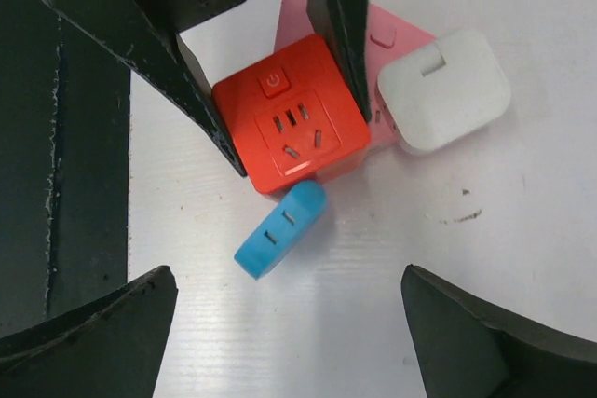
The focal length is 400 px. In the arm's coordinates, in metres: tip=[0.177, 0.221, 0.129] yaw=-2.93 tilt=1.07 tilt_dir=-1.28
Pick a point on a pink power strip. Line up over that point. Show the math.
Pink power strip: at (395, 37)
Spot straight below the gripper: (318, 286)
Error right in the picture ~ 0.053 m
Error up in the picture ~ 0.148 m
Picture right, in the arm's axes = (cos(yaw), sin(yaw)) = (cos(-2.93), sin(-2.93)) = (-0.978, -0.210)
Picture up, in the arm's axes = (-sin(yaw), cos(yaw)) = (0.210, -0.978)
Move = error right * picture right + error up * picture up = 0.053 * (-0.978, -0.210) + 0.148 * (0.210, -0.978) = (-0.021, -0.156) m
Goal = tip + move = (0.177, 0.221) + (-0.021, -0.156) = (0.156, 0.065) m
Length of the move = sqrt((-0.021)**2 + (-0.156)**2) = 0.157 m
Lined up before moving (within 0.02 m)? 0.157 >= 0.02, so no
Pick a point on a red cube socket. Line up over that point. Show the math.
Red cube socket: at (299, 130)
Spot straight below the gripper: (318, 286)
Error right in the picture ~ 0.001 m
Error up in the picture ~ 0.068 m
Picture right, in the arm's axes = (cos(yaw), sin(yaw)) = (cos(-2.93), sin(-2.93)) = (-0.978, -0.210)
Picture up, in the arm's axes = (-sin(yaw), cos(yaw)) = (0.210, -0.978)
Move = error right * picture right + error up * picture up = 0.001 * (-0.978, -0.210) + 0.068 * (0.210, -0.978) = (0.013, -0.067) m
Goal = tip + move = (0.177, 0.221) + (0.013, -0.067) = (0.190, 0.154) m
Length of the move = sqrt(0.013**2 + (-0.067)**2) = 0.068 m
Lined up before moving (within 0.02 m)? 0.068 >= 0.02, so no
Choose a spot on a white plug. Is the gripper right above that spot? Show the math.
White plug: at (444, 90)
Spot straight below the gripper: (318, 286)
Error right in the picture ~ 0.077 m
Error up in the picture ~ 0.105 m
Picture right, in the arm's axes = (cos(yaw), sin(yaw)) = (cos(-2.93), sin(-2.93)) = (-0.978, -0.210)
Picture up, in the arm's axes = (-sin(yaw), cos(yaw)) = (0.210, -0.978)
Move = error right * picture right + error up * picture up = 0.077 * (-0.978, -0.210) + 0.105 * (0.210, -0.978) = (-0.053, -0.119) m
Goal = tip + move = (0.177, 0.221) + (-0.053, -0.119) = (0.124, 0.102) m
Length of the move = sqrt((-0.053)**2 + (-0.119)**2) = 0.130 m
Lined up (within 0.02 m)? 0.130 >= 0.02, so no
